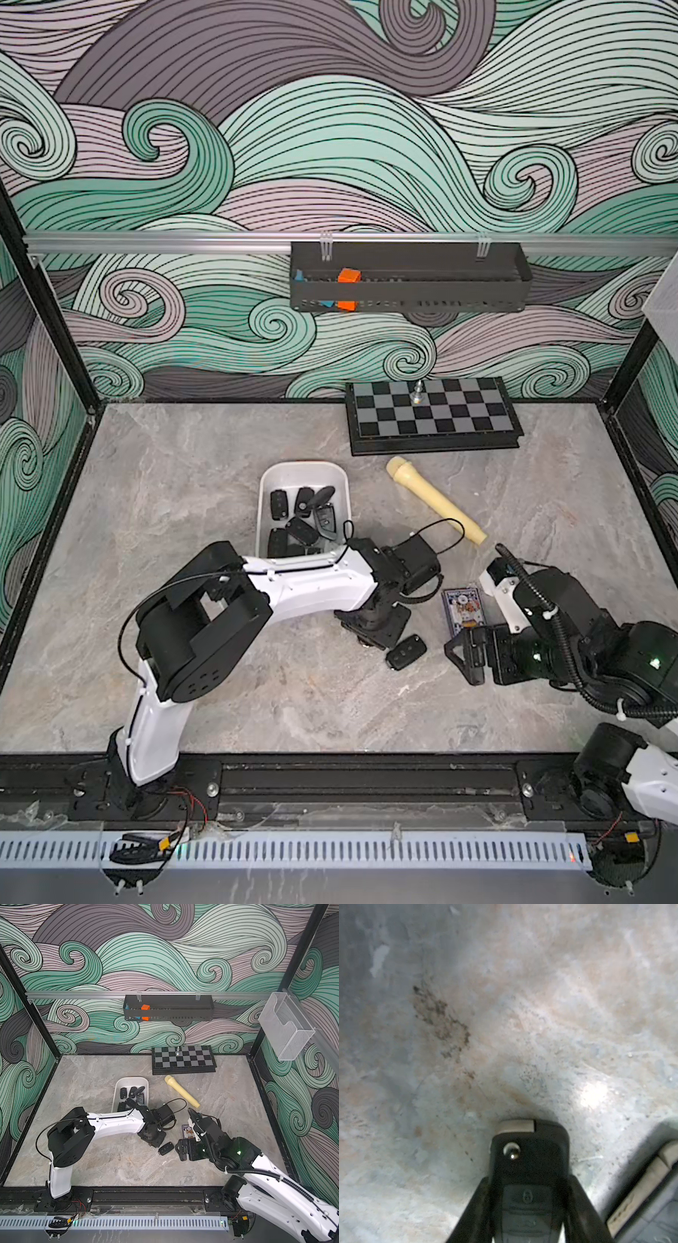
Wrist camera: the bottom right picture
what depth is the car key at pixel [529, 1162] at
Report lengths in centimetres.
7.5 centimetres
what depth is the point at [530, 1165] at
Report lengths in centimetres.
7.5 centimetres
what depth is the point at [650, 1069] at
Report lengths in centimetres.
7.5 centimetres
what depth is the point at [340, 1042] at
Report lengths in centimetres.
8.6 centimetres
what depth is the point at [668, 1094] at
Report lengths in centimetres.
7.7 centimetres
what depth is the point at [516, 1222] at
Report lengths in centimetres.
7.9 centimetres
